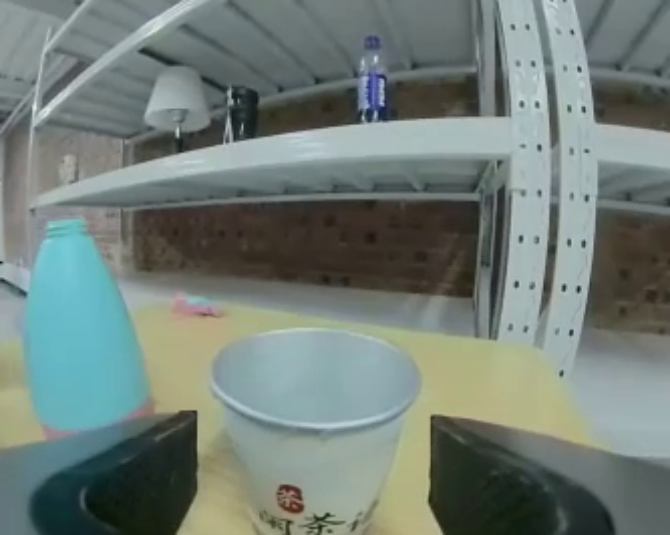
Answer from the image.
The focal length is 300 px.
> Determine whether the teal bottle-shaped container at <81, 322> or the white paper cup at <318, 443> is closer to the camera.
From the camera's viewpoint, the closer of the teal bottle-shaped container at <81, 322> and the white paper cup at <318, 443> is the white paper cup.
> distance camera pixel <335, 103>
Pixel <335, 103> sits 112.7 centimetres from the camera.
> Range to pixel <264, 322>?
The depth of pixel <264, 322> is 43.2 centimetres.
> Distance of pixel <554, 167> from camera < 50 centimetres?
yep
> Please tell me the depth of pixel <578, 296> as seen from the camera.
Relative to the camera, pixel <578, 296> sits at a depth of 35.2 centimetres.
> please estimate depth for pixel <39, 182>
The distance from the camera to pixel <39, 182> is 238.7 centimetres.
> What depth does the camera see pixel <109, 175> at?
Relative to the camera, pixel <109, 175> sits at a depth of 71.3 centimetres.
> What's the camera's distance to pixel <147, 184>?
From the viewpoint of this photo, pixel <147, 184> is 68.3 centimetres away.
